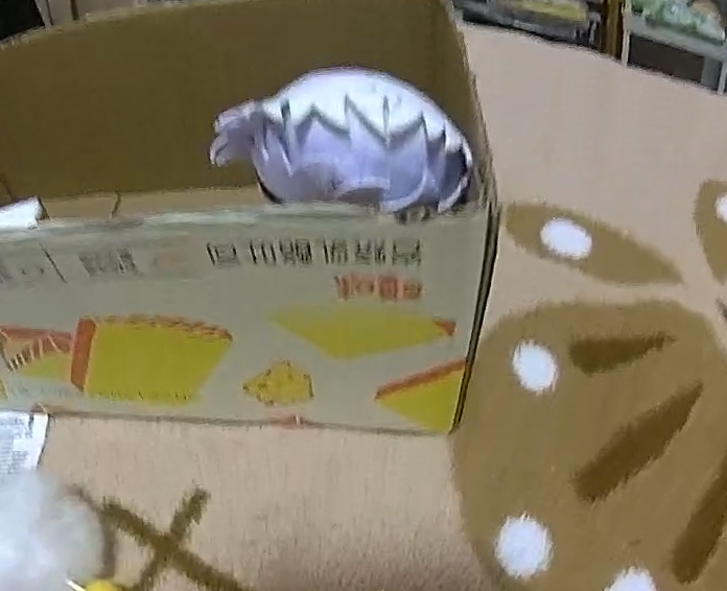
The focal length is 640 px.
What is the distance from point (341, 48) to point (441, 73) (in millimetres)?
44

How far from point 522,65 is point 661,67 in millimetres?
836

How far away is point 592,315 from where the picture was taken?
279 millimetres

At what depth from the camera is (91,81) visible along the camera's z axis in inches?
10.92

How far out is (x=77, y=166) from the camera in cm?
31.7

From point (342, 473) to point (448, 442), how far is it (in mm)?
42

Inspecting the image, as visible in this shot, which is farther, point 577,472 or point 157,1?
point 157,1

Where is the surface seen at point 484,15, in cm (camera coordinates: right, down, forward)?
(24.4, -51.2, 108.6)

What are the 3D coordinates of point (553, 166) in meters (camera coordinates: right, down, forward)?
(0.112, -0.078, 0.361)

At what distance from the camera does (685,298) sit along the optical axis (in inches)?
11.30

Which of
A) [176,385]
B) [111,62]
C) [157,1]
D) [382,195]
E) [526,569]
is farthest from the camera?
[157,1]

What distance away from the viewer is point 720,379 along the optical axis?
0.25 m

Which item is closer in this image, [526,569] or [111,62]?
[526,569]

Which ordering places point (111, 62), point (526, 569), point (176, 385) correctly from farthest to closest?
point (111, 62), point (176, 385), point (526, 569)

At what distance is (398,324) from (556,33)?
1075 millimetres

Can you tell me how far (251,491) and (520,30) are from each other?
3.565 ft

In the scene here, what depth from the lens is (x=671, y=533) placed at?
20.7cm

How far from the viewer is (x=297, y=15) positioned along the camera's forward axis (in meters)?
0.26

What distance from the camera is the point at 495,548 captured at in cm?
20.6

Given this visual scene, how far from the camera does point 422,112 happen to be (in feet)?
0.58

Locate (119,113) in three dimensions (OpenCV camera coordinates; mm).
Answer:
(-111, -94, 292)

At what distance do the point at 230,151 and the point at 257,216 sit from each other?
0.143 feet

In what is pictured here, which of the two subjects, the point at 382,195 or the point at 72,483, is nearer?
the point at 382,195
